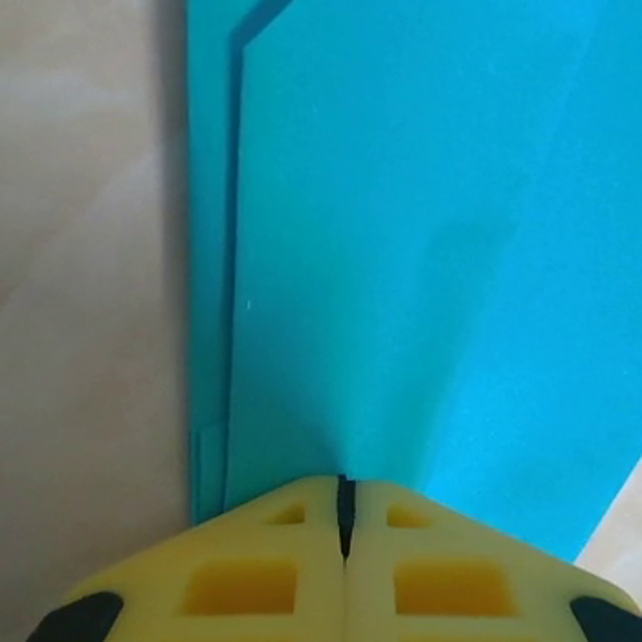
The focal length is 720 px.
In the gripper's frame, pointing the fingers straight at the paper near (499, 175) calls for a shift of 2.0 cm to the right and 3.9 cm up.
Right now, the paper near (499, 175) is 5.0 cm from the gripper tips.
